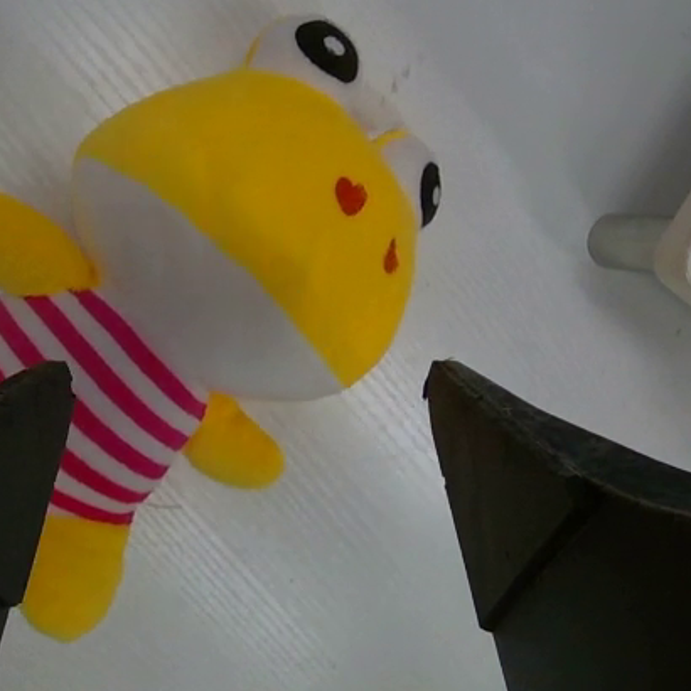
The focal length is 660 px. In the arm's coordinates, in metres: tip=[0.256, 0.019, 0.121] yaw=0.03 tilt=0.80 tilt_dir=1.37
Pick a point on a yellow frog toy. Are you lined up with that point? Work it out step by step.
Yellow frog toy: at (253, 213)
Where the gripper would land if lowered straight down: (222, 345)
Offset right in the image ≈ 0.007 m
Offset up in the image ≈ 0.037 m
Image right, in the arm's axes = (cos(yaw), sin(yaw)) = (cos(0.03), sin(0.03)) = (1.000, 0.030)
Image up, in the arm's axes = (-sin(yaw), cos(yaw)) = (-0.030, 1.000)
Move = offset right × image right + offset up × image up = 0.007 × (1.000, 0.030) + 0.037 × (-0.030, 1.000) = (0.006, 0.037) m
Target = tip + move = (0.256, 0.019) + (0.006, 0.037) = (0.262, 0.056) m
Distance to move = √(0.006² + 0.037²) = 0.037 m
Lined up (within 0.02 m)? 0.037 ≥ 0.02, so no
